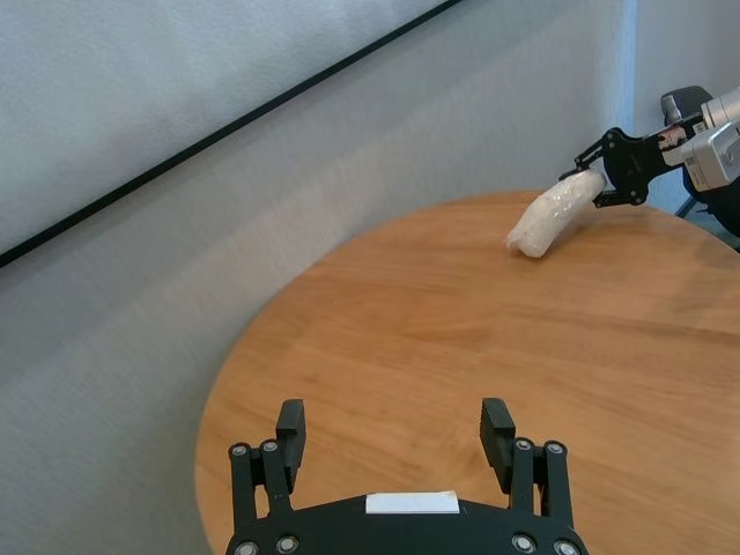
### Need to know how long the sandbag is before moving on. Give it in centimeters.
About 12.6 centimeters

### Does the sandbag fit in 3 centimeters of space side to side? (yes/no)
No

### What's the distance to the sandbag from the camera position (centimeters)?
About 51.4 centimeters

